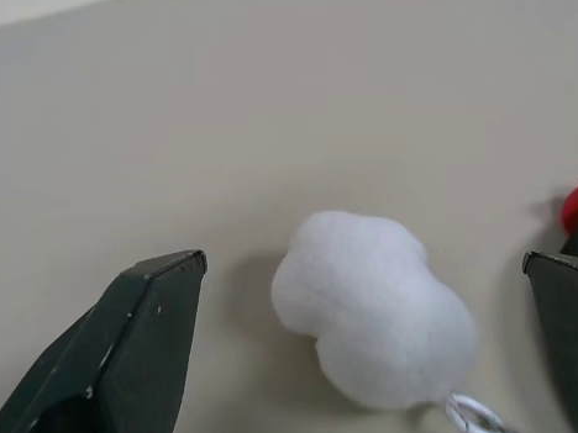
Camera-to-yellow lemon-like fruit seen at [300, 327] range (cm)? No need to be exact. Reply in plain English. I can't see the yellow lemon-like fruit here.
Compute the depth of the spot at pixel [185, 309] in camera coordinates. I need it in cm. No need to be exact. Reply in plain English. From the viewpoint of this photo, the spot at pixel [185, 309] is 9 cm away.
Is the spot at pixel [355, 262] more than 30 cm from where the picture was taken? nope
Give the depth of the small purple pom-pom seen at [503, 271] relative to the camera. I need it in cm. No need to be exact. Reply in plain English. This image doesn't seem to have a small purple pom-pom in it.
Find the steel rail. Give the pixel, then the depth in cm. I can't answer that: there isn't a steel rail in the photo.
